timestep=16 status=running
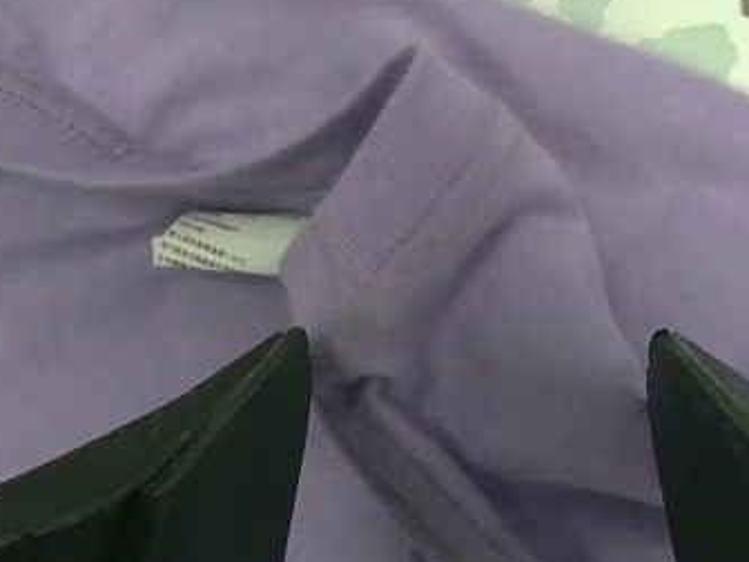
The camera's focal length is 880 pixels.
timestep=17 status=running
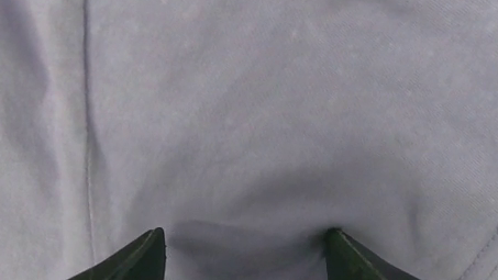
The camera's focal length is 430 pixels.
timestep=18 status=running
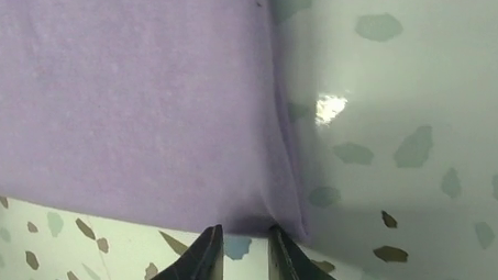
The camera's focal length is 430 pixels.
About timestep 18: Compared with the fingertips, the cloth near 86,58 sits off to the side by 5.8 cm left.
